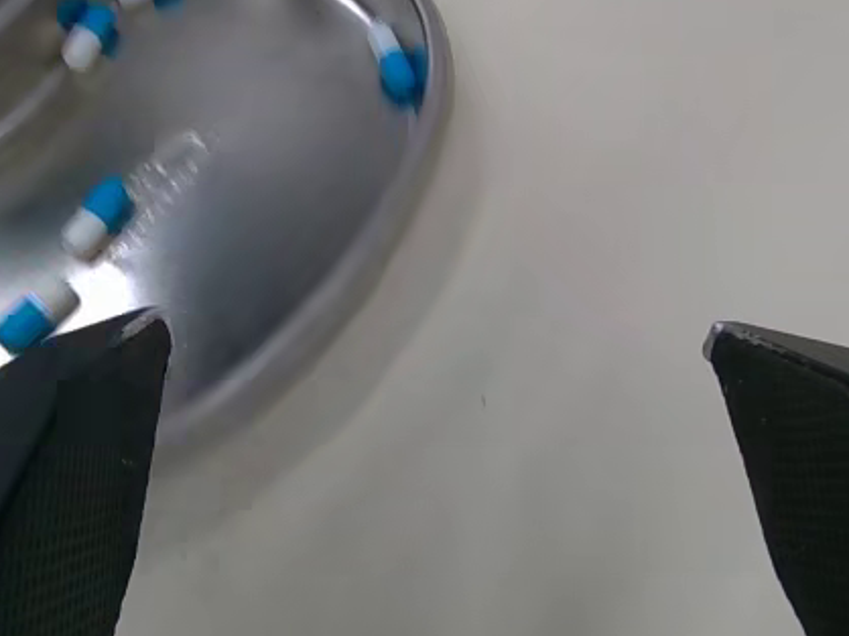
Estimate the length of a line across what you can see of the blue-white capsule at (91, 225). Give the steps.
Real size: about 2.0 cm
Edge pixels: (68, 251), (124, 190)
Size in pixels = sqrt((124 - 68)^2 + (251 - 190)^2) = 83 px
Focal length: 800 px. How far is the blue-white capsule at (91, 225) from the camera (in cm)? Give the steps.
Depth = focal length * real size / size in pixels = 800 * 2.0 / 83 = 19.3 cm
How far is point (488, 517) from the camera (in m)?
0.165
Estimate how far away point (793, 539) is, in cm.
8.3
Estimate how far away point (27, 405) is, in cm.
6.7
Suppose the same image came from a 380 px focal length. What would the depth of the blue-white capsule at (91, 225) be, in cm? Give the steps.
Depth = focal length * real size / size in pixels = 380 * 2.0 / 83 = 9.2 cm
